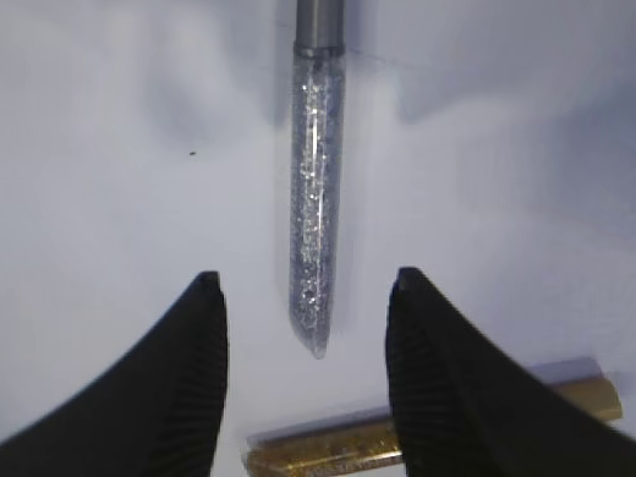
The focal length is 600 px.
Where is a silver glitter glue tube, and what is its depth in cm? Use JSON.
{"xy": [314, 173], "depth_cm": 17.1}
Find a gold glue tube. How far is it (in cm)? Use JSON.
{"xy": [354, 448], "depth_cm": 21.1}
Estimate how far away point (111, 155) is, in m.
0.185
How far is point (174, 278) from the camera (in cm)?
20.1
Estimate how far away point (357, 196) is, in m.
0.185
